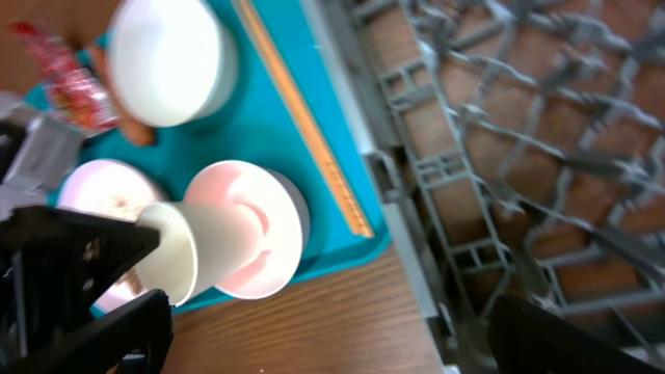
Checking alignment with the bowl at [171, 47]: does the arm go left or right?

left

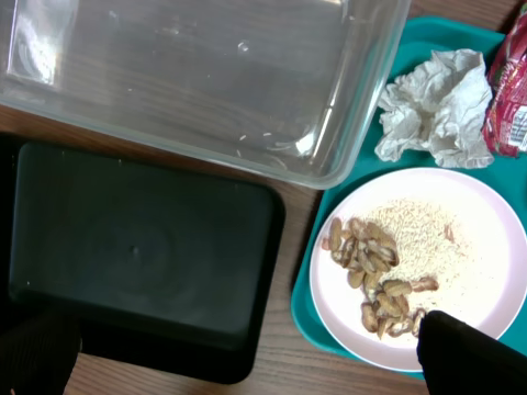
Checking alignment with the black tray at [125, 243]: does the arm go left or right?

left

